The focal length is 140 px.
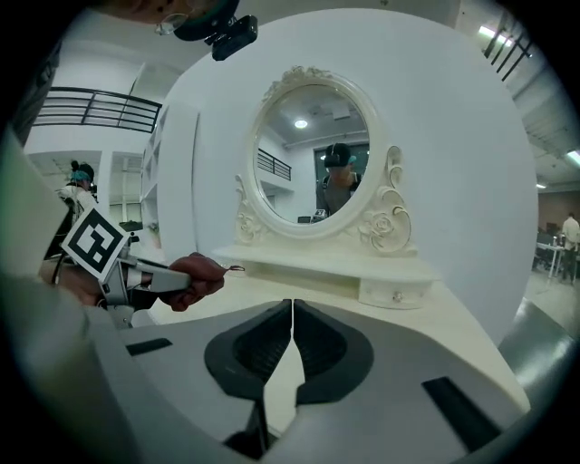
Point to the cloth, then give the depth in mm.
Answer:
[195, 276], 200 mm

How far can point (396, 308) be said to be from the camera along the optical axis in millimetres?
245

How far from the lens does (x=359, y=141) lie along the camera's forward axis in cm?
37.4

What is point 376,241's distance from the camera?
14.14 inches

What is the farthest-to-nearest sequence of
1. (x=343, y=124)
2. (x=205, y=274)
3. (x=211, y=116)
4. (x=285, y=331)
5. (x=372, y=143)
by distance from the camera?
1. (x=211, y=116)
2. (x=343, y=124)
3. (x=372, y=143)
4. (x=205, y=274)
5. (x=285, y=331)

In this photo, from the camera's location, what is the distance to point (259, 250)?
0.520 metres

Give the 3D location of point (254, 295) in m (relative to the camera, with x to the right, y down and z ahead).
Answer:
(-0.112, 0.184, 0.369)

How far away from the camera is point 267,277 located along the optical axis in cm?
48.3

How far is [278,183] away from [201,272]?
0.436 meters

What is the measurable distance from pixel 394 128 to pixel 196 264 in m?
0.607

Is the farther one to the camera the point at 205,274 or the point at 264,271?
the point at 264,271

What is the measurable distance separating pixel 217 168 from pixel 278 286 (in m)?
0.733

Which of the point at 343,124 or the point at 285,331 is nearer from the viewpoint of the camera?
the point at 285,331

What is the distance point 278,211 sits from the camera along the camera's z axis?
0.543 m

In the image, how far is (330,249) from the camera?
1.417ft

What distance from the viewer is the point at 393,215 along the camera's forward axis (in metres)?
0.330

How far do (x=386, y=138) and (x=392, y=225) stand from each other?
0.258m

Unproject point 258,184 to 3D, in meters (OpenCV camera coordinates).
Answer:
(-0.146, -0.206, 0.560)
